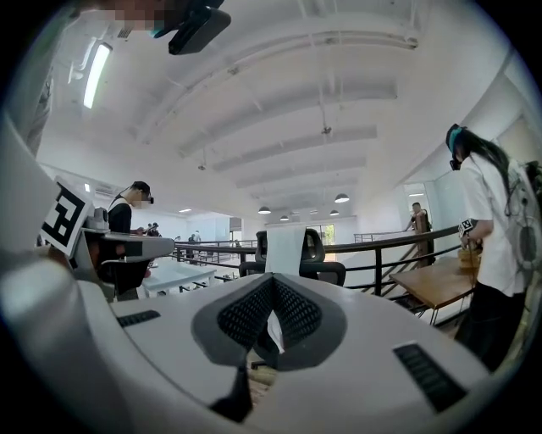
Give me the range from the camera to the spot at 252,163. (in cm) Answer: Roughly 440.7 centimetres.
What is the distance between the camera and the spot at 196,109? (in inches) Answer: About 80.3 inches.
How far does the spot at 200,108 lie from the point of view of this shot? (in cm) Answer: Estimated at 202.5 centimetres.
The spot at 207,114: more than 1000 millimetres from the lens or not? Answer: Yes.
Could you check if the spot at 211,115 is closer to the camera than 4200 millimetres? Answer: Yes.
